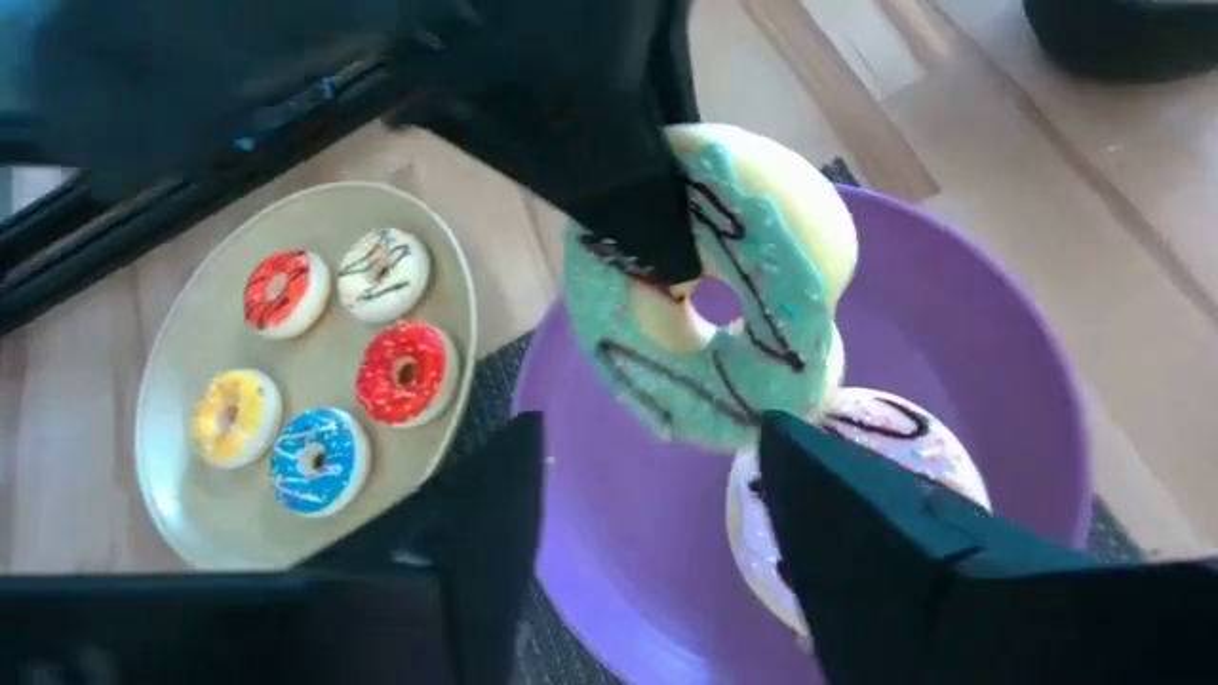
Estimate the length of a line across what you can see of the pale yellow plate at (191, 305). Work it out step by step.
Real size: about 19.5 cm
Edges: (137, 481), (467, 266)
Size in pixels = sqrt((467 - 137)^2 + (481 - 266)^2) = 394 px
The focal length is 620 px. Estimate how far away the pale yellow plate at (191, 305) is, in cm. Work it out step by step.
Distance from the camera = focal length * real size / size in pixels = 620 * 19.5 / 394 = 30.7 cm
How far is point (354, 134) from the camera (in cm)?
36.9
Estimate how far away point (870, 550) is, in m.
0.072
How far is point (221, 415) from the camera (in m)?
0.307
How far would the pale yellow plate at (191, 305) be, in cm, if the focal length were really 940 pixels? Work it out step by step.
Distance from the camera = focal length * real size / size in pixels = 940 * 19.5 / 394 = 46.5 cm
